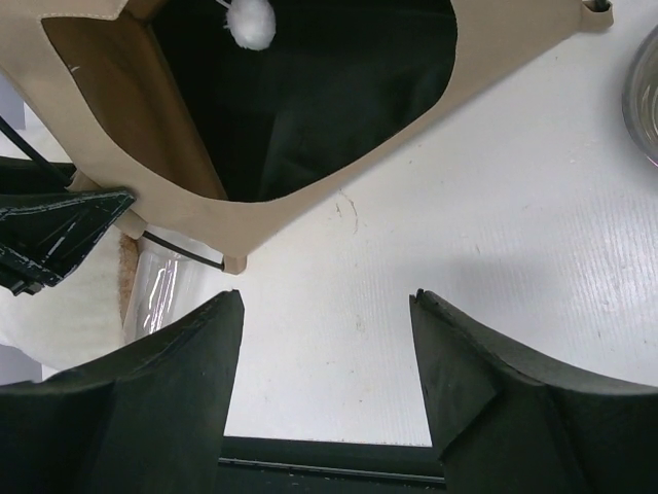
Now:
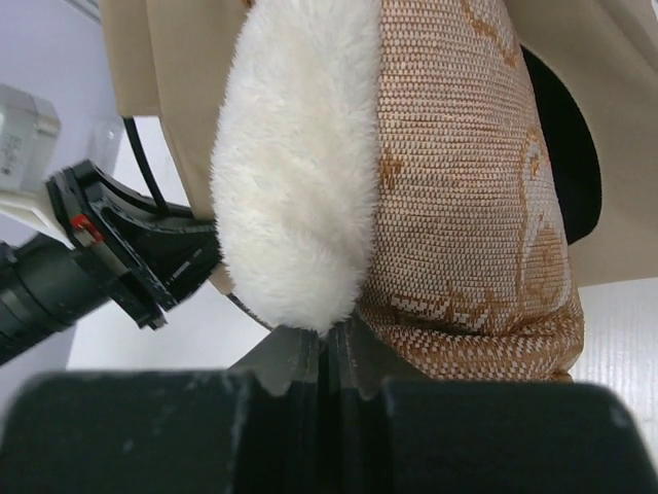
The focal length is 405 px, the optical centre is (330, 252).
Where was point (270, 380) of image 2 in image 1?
on the gripper
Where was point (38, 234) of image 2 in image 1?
out of view
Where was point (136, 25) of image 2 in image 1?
out of view
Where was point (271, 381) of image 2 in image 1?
on the gripper
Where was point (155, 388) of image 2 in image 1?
on the gripper
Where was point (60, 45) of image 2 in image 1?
out of view
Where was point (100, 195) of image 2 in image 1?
out of view
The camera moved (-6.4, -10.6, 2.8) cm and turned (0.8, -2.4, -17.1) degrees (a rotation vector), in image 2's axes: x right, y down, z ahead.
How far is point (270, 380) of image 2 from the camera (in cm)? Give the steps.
Same point in image 1: it moves with the camera, so can't triangulate
Estimated depth ≈ 7.1 cm
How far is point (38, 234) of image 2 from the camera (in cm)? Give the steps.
Same point in image 1: out of view, so can't triangulate
Estimated depth ≈ 24.5 cm
